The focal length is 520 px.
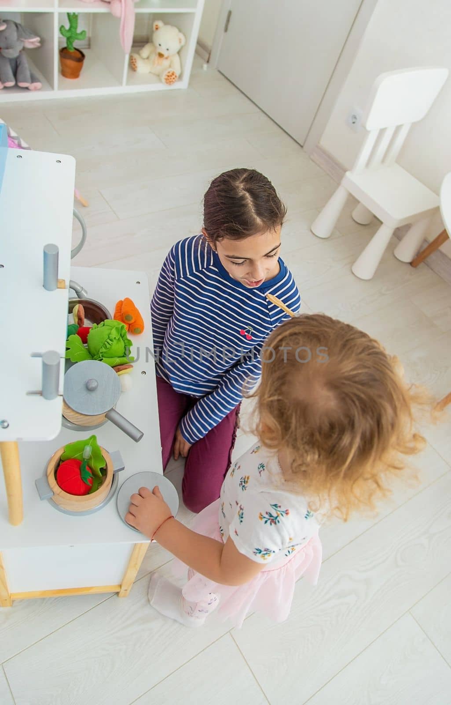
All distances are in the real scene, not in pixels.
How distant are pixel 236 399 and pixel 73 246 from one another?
2.82 ft

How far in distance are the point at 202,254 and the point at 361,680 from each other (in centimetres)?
96

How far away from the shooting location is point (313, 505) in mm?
647

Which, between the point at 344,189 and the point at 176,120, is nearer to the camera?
the point at 344,189

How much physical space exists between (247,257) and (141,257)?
3.01 ft

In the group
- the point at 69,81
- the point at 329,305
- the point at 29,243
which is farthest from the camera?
the point at 69,81

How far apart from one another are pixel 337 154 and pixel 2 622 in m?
2.08

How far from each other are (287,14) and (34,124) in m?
1.17

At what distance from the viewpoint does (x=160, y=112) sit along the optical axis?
2.30 m

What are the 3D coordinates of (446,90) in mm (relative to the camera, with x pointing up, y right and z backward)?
(924, 780, -1840)

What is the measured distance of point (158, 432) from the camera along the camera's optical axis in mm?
912

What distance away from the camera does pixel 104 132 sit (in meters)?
2.11

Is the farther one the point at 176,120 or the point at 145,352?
the point at 176,120

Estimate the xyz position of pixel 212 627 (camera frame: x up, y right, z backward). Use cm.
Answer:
(-58, -3, -111)

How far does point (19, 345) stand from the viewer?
53 cm

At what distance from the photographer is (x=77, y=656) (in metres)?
1.03

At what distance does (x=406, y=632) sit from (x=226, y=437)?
0.61 meters

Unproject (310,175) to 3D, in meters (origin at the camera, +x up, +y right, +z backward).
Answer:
(0.77, 0.37, -2.26)

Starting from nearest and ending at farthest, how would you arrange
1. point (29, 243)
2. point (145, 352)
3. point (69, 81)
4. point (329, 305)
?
point (29, 243) < point (145, 352) < point (329, 305) < point (69, 81)

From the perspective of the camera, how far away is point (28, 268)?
582mm

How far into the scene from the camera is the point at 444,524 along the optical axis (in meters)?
1.40

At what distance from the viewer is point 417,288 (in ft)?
6.52

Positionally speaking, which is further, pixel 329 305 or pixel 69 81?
pixel 69 81
